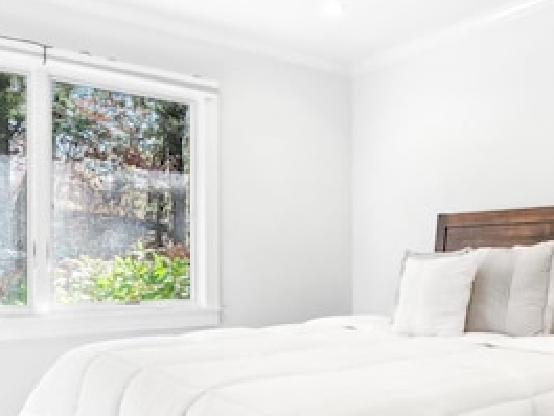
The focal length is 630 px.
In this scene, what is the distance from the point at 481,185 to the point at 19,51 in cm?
261

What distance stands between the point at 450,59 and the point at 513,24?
0.49m

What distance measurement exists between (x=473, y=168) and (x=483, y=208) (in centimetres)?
26

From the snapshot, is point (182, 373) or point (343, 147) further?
point (343, 147)

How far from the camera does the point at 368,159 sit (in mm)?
4536

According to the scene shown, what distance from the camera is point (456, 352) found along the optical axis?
2113 mm

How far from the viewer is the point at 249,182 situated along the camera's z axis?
4.22 meters

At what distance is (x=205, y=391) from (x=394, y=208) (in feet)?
9.59

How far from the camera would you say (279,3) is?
11.9 feet

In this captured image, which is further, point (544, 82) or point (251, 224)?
point (251, 224)

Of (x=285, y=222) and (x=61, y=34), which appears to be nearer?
(x=61, y=34)

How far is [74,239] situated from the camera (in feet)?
12.1

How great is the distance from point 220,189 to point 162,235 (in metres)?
0.46

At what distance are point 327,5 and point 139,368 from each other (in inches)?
97.2

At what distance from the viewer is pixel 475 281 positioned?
2.68 meters

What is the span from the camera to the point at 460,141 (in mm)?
3798

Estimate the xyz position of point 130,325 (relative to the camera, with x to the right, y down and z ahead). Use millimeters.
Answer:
(-818, 682, 3707)

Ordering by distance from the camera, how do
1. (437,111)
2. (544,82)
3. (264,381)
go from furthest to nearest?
(437,111) → (544,82) → (264,381)

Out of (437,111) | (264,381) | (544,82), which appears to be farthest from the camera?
(437,111)

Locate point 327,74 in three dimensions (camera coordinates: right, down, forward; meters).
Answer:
(0.39, -0.96, 4.63)

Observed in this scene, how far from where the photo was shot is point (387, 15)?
3.75m

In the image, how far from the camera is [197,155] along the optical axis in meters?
4.12

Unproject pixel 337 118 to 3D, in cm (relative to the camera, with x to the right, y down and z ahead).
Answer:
(47, -66, 466)
